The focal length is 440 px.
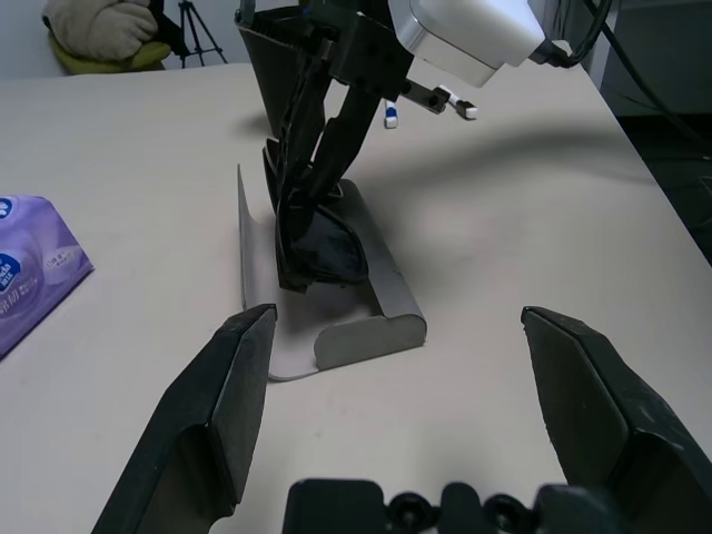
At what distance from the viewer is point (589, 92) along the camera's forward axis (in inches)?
18.16

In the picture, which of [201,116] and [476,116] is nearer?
[476,116]

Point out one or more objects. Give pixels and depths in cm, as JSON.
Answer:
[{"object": "case", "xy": [374, 312], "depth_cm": 22.8}]

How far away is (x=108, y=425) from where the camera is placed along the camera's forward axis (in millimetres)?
206

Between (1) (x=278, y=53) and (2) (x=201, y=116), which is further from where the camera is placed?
(2) (x=201, y=116)

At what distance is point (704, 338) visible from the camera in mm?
202

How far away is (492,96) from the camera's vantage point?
490mm

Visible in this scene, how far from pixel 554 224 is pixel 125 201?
358 mm

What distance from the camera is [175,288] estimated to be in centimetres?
28.3

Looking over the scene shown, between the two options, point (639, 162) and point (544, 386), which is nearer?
point (544, 386)

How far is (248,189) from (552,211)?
24.5 cm

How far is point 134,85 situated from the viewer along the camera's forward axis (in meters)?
0.752

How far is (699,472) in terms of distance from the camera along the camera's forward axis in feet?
0.207

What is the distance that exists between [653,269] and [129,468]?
269 mm

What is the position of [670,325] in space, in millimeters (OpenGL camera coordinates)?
(153, -28, -211)

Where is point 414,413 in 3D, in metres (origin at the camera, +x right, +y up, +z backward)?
(0.025, -0.064, -0.192)

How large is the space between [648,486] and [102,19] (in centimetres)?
181.0

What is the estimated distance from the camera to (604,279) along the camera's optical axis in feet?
0.791
